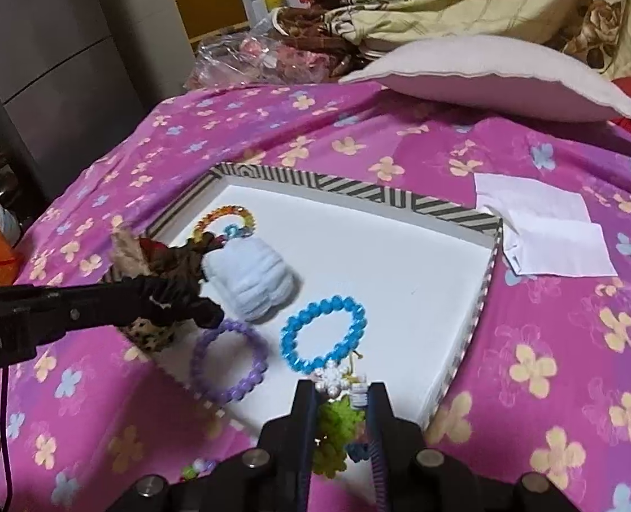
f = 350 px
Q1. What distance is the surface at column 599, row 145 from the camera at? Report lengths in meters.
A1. 0.346 meters.

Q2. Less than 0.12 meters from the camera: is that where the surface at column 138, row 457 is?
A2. No.

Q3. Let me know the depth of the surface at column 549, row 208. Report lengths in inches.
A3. 11.5 inches.

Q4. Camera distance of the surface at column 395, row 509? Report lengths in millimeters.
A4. 59 millimeters.

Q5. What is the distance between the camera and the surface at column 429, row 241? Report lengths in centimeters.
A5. 29.2 centimeters.

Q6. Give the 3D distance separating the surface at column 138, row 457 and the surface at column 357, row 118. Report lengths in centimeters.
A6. 51.6 centimeters.

